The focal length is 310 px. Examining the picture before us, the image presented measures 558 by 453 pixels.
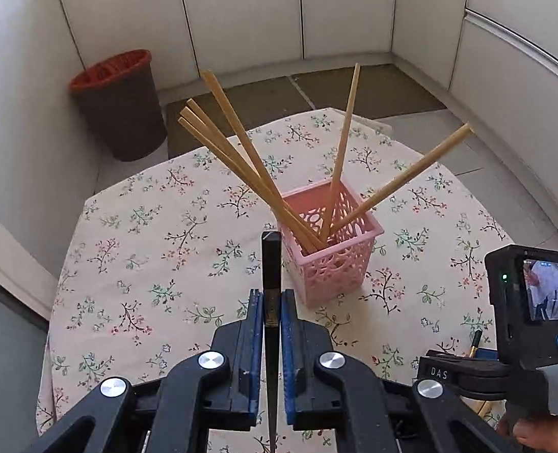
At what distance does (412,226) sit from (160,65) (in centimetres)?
100.9

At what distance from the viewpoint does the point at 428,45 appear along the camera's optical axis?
2.996 feet

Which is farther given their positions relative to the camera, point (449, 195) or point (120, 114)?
point (120, 114)

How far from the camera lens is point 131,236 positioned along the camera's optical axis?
39.7 cm

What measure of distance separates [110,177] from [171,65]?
0.46 meters

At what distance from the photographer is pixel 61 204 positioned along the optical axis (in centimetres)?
64.4

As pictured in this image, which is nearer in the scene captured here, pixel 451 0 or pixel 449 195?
pixel 449 195

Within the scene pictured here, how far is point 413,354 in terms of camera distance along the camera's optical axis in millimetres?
280

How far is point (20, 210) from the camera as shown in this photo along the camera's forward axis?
46.3 centimetres

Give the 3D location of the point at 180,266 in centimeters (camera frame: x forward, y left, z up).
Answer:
(36.5, 11.9, -4.9)

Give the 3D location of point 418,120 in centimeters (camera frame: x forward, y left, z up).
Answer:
(95.6, -47.7, 35.9)

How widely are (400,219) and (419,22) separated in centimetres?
97.3

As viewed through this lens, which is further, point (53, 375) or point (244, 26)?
point (244, 26)

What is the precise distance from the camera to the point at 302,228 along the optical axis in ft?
0.91

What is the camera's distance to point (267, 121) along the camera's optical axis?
3.231ft

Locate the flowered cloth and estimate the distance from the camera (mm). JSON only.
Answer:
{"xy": [152, 257], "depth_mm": 376}

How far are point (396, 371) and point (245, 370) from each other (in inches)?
9.95

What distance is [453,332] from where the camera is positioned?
0.943ft
